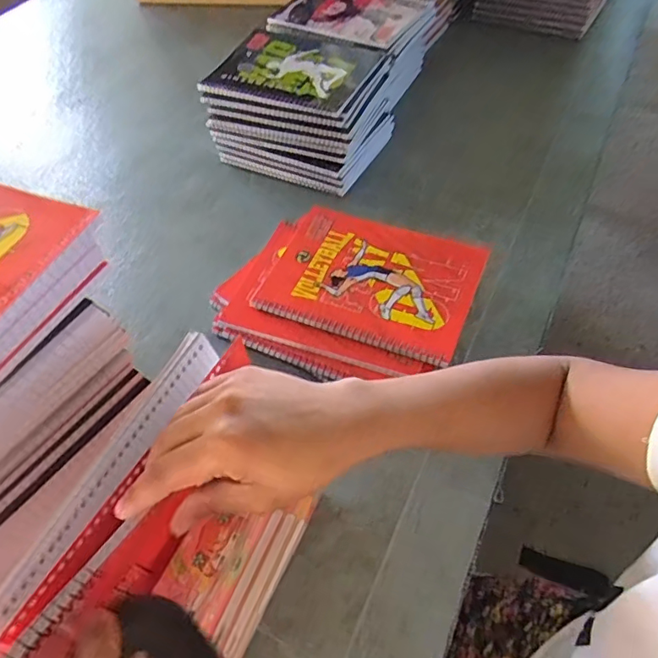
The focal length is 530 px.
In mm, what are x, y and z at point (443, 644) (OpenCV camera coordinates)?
(86, 236, 395)

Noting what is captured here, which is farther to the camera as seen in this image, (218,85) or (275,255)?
(218,85)

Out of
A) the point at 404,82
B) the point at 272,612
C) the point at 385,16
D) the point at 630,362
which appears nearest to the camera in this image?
the point at 272,612

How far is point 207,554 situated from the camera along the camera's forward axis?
325 millimetres

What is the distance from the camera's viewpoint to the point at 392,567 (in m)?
0.425

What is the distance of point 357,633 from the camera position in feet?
1.315

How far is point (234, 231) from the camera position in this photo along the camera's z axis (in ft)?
2.269

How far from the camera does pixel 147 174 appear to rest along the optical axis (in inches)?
29.77

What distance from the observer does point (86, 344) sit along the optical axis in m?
0.313

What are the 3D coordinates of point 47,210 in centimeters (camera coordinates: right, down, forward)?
(-15.8, -6.7, 29.6)

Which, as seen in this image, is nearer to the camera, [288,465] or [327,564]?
[288,465]

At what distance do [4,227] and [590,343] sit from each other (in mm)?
2065

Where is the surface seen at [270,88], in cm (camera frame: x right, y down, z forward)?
(-7.3, -29.8, 65.3)

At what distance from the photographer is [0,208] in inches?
11.65

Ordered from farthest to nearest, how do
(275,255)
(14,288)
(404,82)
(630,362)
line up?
(630,362) → (404,82) → (275,255) → (14,288)

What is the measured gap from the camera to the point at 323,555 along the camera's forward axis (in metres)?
0.430

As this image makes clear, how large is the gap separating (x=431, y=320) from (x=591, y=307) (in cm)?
163.1

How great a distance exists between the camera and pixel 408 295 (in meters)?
0.509

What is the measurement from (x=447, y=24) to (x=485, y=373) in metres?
0.845

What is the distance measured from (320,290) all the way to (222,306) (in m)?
0.105

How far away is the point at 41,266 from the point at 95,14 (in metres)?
1.227

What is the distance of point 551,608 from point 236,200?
0.592m

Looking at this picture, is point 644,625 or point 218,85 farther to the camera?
point 218,85
